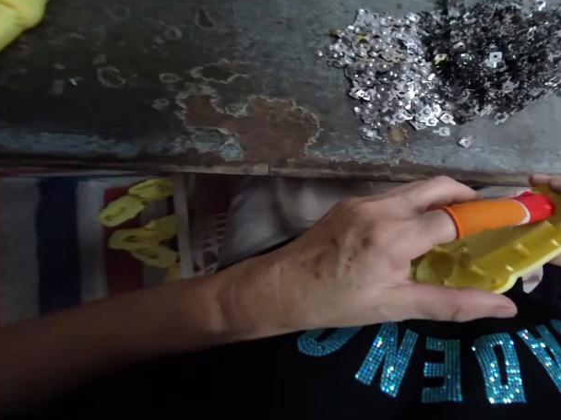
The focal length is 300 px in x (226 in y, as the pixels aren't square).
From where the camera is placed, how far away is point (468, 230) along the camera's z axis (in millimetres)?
117

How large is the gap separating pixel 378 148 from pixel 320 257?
12.4cm

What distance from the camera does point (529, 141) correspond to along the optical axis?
182 millimetres

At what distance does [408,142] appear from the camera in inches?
8.37

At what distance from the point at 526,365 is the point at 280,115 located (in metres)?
0.26

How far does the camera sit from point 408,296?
0.452 ft

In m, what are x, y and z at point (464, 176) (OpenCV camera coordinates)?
(0.132, -0.031, 0.200)

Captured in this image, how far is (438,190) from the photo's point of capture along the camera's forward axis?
145mm

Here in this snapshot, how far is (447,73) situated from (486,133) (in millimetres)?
69

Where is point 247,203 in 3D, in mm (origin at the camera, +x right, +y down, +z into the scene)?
(-34, -11, 406)

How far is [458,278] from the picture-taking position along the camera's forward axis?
160 millimetres

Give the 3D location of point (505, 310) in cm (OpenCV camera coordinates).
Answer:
(9.9, 6.7, 12.2)

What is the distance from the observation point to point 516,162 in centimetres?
18.7

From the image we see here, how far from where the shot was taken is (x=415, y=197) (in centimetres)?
14.4

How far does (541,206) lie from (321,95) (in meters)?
0.19

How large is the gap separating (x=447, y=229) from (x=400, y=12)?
0.797 feet

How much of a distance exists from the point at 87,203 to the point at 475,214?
114.7 cm

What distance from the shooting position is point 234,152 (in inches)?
9.90
